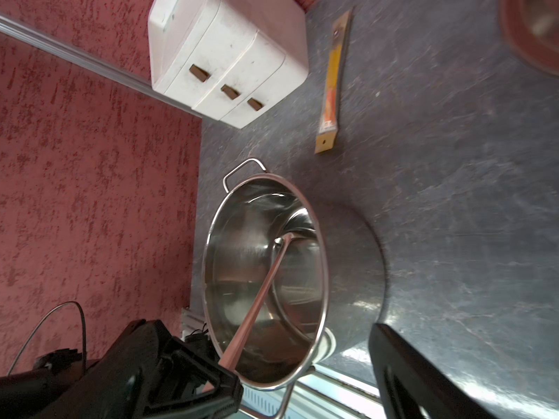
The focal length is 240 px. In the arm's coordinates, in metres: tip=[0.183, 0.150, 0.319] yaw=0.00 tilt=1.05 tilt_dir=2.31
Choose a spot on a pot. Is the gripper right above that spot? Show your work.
Pot: pixel (243, 232)
Where the gripper would land: (451, 292)
Error right in the picture ≈ -0.292 m
Error up in the picture ≈ 0.086 m
Picture right, in the arm's axes = (cos(yaw), sin(yaw)) = (cos(0.00), sin(0.00)) = (1.000, 0.000)
Picture up, in the arm's axes = (-sin(yaw), cos(yaw)) = (0.000, 1.000)
Move = error right * picture right + error up * picture up = -0.292 * (1.000, 0.000) + 0.086 * (0.000, 1.000) = (-0.292, 0.086) m
Target = tip + move = (0.183, 0.150) + (-0.292, 0.086) = (-0.109, 0.236) m
Length of the move = sqrt((-0.292)^2 + 0.086^2) = 0.304 m
Lined up (within 0.02 m)? 0.304 >= 0.02, so no
